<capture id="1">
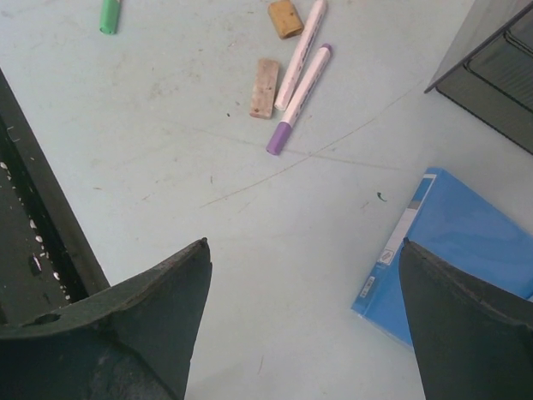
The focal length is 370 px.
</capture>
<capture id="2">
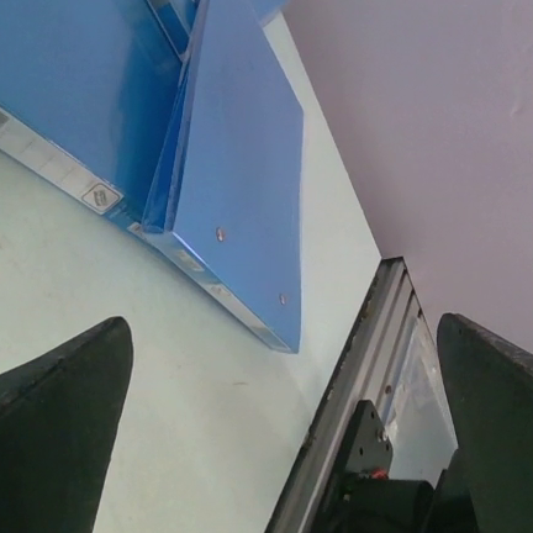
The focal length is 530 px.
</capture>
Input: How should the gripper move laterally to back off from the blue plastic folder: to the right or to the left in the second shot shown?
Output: right
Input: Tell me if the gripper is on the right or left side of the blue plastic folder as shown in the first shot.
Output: left
